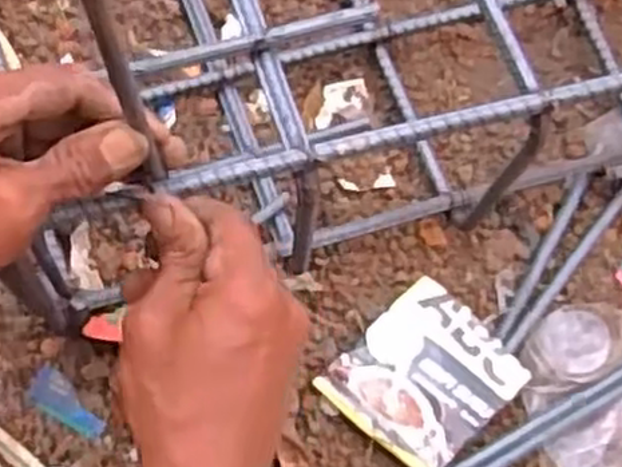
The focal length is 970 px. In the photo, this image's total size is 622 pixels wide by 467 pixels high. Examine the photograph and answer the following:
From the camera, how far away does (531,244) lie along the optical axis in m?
0.596

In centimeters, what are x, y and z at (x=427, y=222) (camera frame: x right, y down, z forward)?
(7.0, -0.6, 59.1)

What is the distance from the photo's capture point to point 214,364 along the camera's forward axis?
36.0 centimetres

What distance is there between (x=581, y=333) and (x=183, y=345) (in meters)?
0.295

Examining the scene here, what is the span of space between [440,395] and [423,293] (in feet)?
0.195

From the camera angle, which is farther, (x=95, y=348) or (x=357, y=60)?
(x=357, y=60)

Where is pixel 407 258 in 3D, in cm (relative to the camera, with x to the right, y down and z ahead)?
(5.8, 1.5, 58.9)

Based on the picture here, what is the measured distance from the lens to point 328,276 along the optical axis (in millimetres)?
584

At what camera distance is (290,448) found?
20.75 inches

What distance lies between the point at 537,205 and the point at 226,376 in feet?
1.018

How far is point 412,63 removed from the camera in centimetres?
63.8

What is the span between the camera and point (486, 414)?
1.799 feet

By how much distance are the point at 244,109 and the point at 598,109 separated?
8.88 inches

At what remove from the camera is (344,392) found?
0.547 metres

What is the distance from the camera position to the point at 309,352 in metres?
0.561

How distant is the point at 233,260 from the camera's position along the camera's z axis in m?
0.379

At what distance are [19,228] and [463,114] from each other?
0.201 m

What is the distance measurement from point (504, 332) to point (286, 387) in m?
0.232

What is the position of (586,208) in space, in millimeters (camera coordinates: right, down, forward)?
(170, -16, 611)
